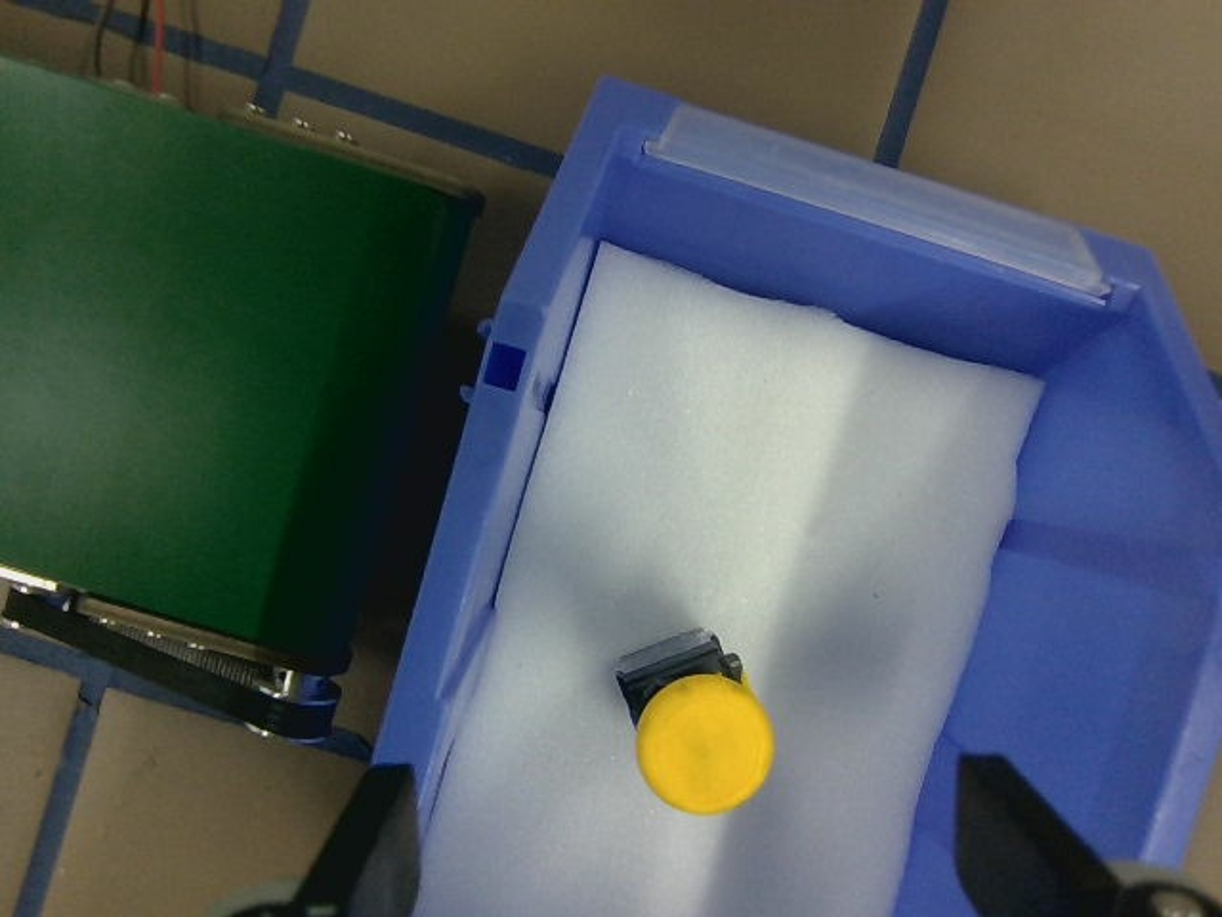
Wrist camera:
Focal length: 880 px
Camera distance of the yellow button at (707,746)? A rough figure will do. 26 cm
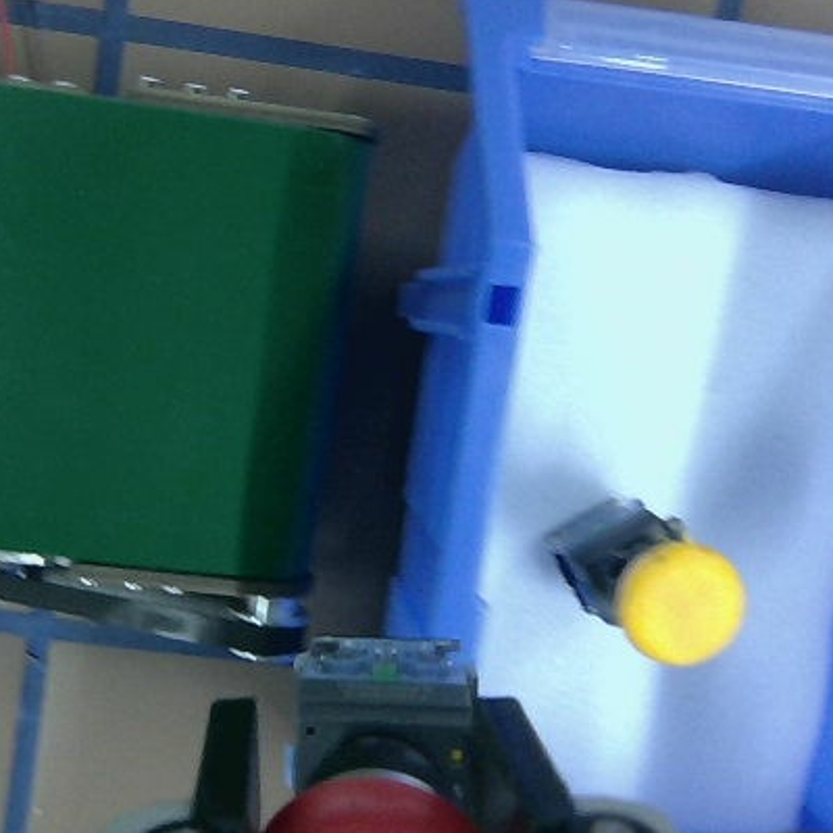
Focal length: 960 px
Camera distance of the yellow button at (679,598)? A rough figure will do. 31 cm
